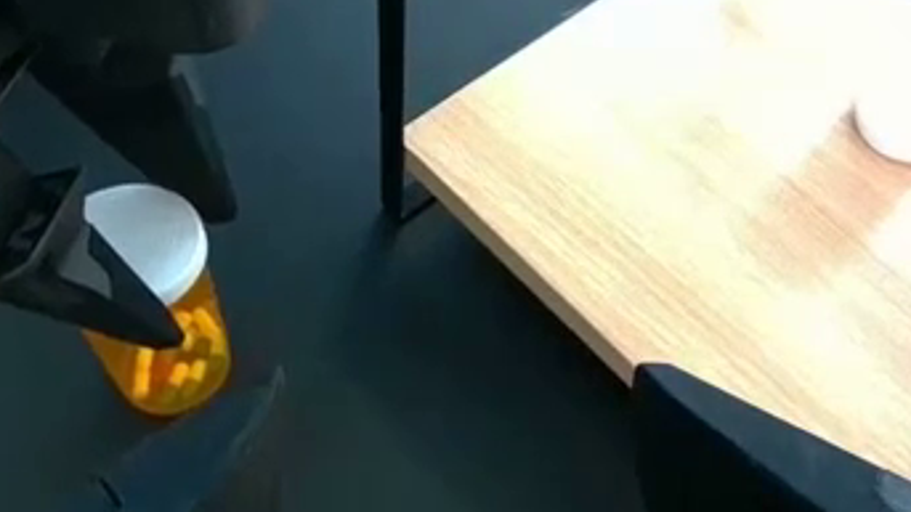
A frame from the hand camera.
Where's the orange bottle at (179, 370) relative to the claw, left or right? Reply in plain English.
Horizontally, the orange bottle at (179, 370) is offset from the gripper to the left.
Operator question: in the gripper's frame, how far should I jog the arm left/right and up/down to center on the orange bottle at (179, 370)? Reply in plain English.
To center the orange bottle at (179, 370) on the tool axis, the gripper moves 8.0cm left and 7.1cm down.
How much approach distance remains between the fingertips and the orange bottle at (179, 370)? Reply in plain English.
In the gripper's forward direction, the gap from the tips to the orange bottle at (179, 370) measures 14.8cm.
